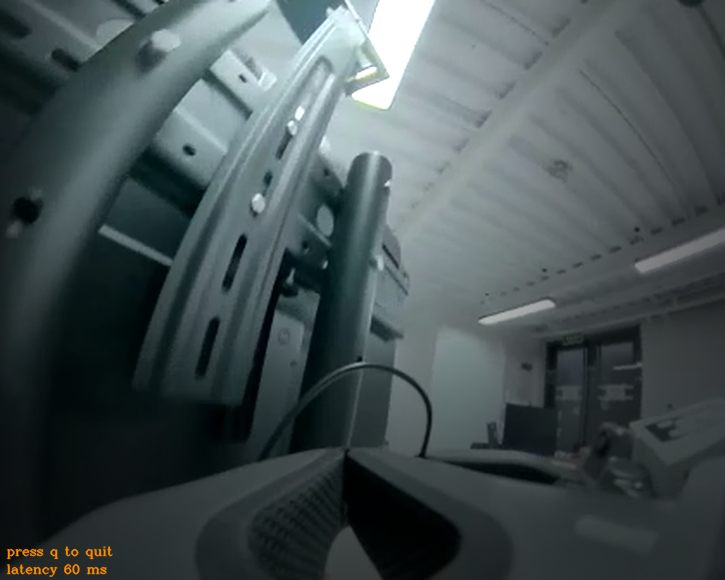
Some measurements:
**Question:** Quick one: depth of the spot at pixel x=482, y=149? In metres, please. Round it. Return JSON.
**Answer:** {"estimate_m": 1.5}

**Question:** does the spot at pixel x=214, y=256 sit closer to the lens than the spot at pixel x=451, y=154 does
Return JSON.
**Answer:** {"estimate": true}

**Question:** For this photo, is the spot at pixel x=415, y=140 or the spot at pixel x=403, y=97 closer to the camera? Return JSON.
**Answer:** {"estimate": "spot at pixel x=403, y=97"}

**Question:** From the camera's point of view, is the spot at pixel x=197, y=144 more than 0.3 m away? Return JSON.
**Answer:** {"estimate": false}

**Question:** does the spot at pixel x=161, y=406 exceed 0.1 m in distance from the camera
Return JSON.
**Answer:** {"estimate": true}

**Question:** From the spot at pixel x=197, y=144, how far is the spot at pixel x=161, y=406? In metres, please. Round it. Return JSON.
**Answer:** {"estimate_m": 0.2}

